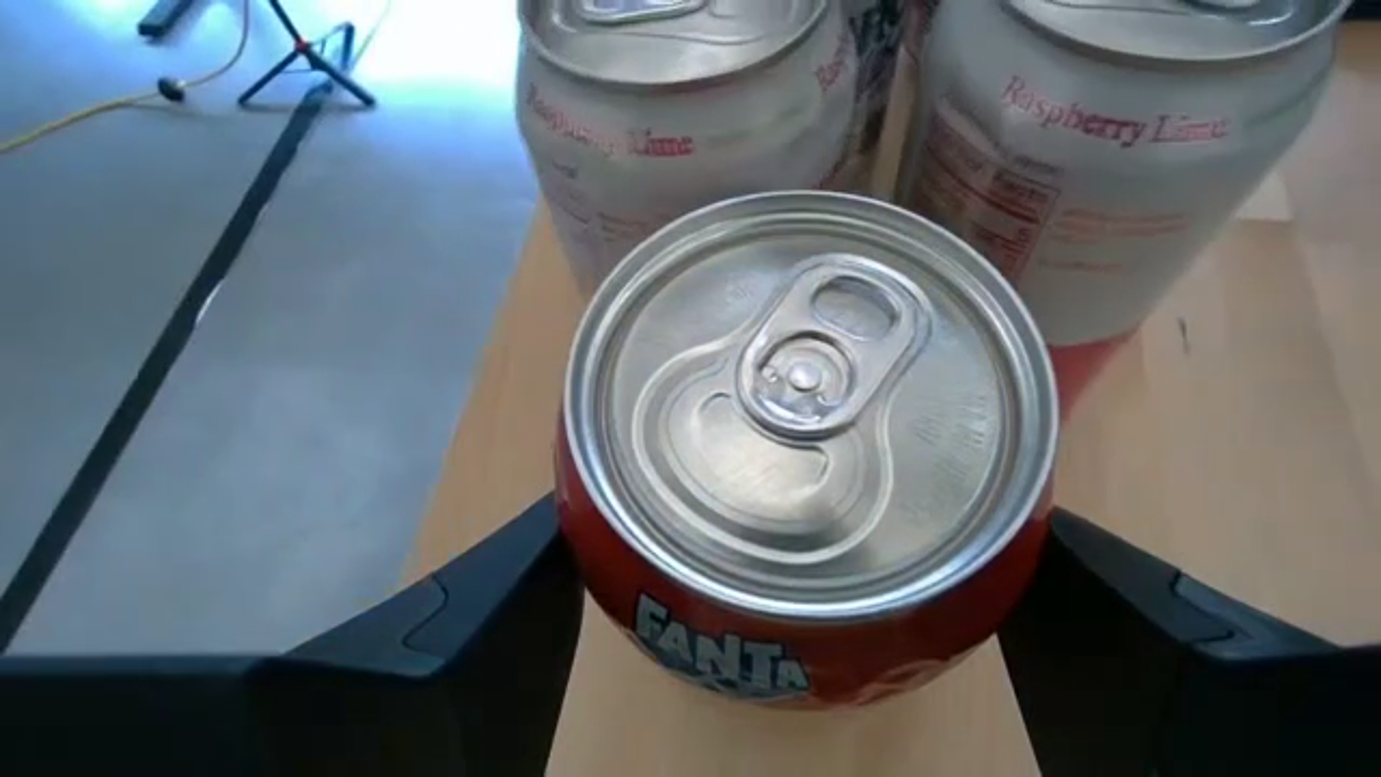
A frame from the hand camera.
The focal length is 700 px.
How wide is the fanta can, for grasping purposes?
roughly 52 millimeters
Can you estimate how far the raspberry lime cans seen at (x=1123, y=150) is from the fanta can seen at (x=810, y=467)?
roughly 78 millimeters
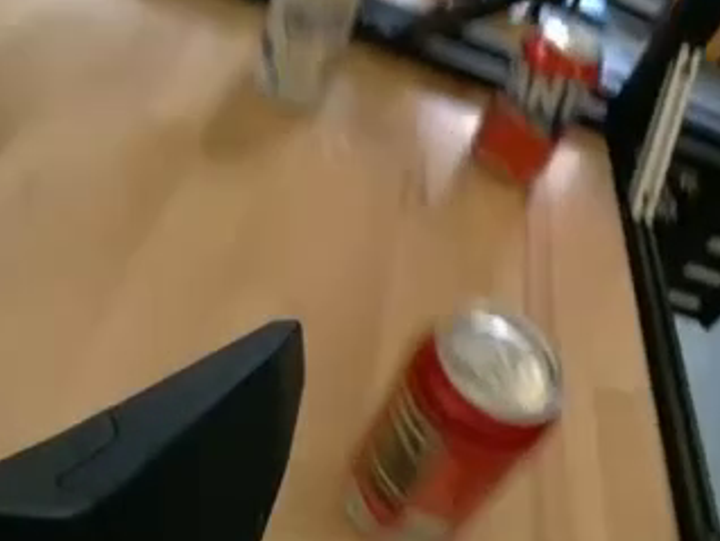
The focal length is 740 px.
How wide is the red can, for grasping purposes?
roughly 58 millimeters
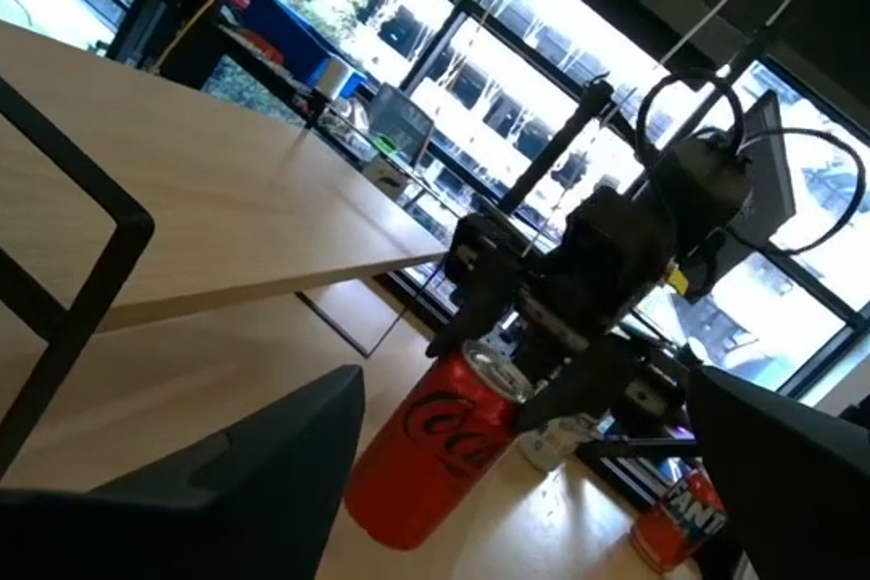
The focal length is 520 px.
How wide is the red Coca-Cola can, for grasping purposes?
roughly 59 millimeters
